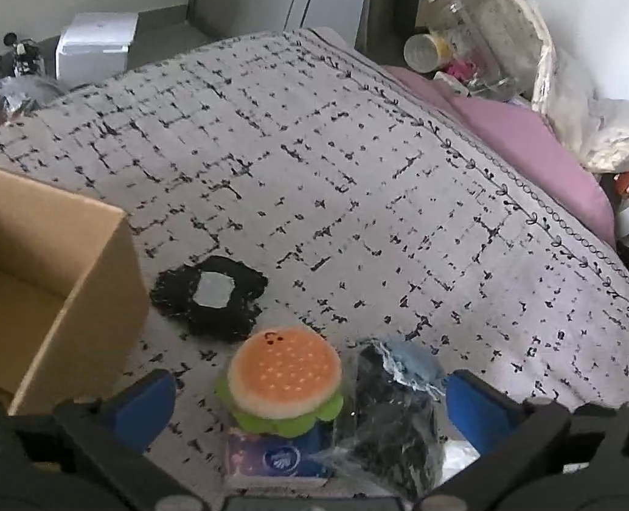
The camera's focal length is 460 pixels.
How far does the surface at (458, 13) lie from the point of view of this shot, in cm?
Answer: 57.5 cm.
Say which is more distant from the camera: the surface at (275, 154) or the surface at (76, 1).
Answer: The surface at (76, 1).
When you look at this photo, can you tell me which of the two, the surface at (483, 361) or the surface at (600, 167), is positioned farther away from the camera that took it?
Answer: The surface at (600, 167).
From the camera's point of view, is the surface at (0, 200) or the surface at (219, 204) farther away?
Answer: The surface at (219, 204).
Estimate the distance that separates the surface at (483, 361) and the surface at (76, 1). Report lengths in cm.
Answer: 136.8 cm.
